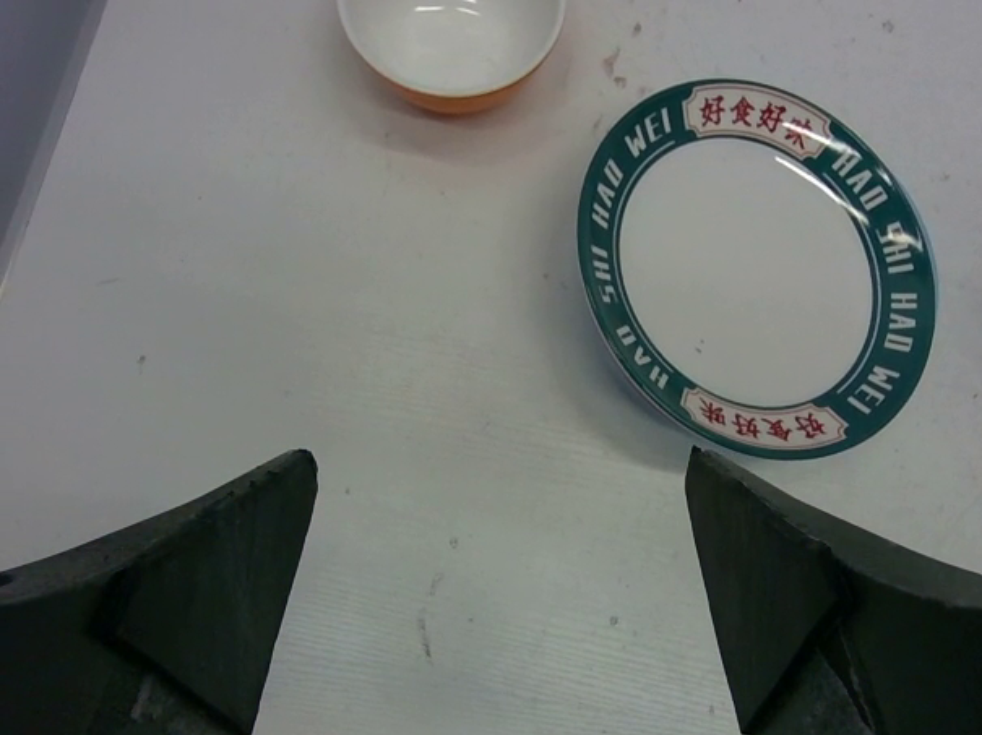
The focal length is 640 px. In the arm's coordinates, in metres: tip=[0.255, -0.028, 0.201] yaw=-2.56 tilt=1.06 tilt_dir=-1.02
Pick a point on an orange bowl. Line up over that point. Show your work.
Orange bowl: pixel (452, 49)
Where the gripper would land: (487, 520)
Gap right in the picture: about -0.025 m
Gap up in the picture: about 0.266 m
Picture right, in the arm's axes = (cos(yaw), sin(yaw)) = (cos(-2.56), sin(-2.56)) = (-0.836, -0.549)
Picture up, in the arm's axes = (-sin(yaw), cos(yaw)) = (0.549, -0.836)
Move = gap right * picture right + gap up * picture up = -0.025 * (-0.836, -0.549) + 0.266 * (0.549, -0.836) = (0.167, -0.209) m
Target = tip + move = (0.255, -0.028) + (0.167, -0.209) = (0.422, -0.237) m
Distance to move = sqrt(0.167^2 + (-0.209)^2) = 0.268 m
Already lined up (within 0.02 m)? 0.268 >= 0.02, so no
